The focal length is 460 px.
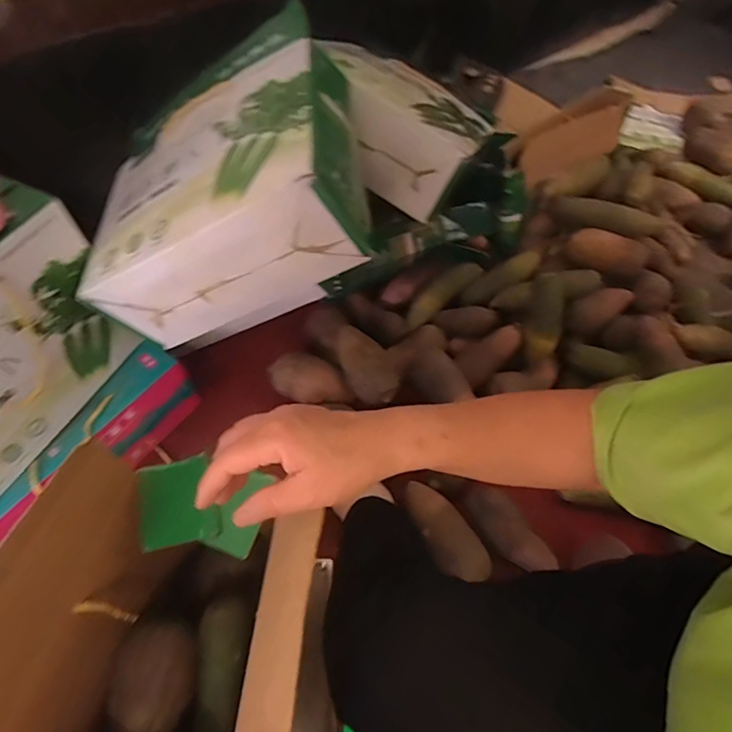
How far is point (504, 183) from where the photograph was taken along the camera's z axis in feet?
2.851

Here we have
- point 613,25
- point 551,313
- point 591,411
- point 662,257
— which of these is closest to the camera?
point 591,411

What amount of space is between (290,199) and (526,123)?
3.290 feet

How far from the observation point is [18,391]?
59.2 centimetres

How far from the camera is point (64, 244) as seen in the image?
1.891 feet

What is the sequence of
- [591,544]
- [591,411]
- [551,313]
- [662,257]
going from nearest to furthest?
[591,411] → [591,544] → [551,313] → [662,257]

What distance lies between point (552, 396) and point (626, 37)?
2.013m

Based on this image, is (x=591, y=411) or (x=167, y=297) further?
(x=167, y=297)

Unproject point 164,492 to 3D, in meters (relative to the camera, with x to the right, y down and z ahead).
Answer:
(-0.181, 0.114, 0.415)

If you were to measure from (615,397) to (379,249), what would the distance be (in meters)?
0.627

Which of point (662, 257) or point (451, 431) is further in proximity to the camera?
point (662, 257)

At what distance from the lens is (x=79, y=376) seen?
66.7 cm

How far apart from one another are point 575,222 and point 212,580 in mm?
890

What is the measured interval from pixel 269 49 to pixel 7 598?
2.162 feet

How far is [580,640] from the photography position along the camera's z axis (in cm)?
39.6

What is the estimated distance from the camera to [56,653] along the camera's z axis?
1.174ft

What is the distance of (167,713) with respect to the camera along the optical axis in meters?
0.411

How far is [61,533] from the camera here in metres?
0.349

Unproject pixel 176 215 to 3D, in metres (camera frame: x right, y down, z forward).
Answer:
(-0.217, -0.173, 0.529)

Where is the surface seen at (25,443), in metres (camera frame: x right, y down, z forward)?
(-0.461, 0.105, 0.626)

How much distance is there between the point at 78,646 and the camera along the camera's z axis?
37.6 cm

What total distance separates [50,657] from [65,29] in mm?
830
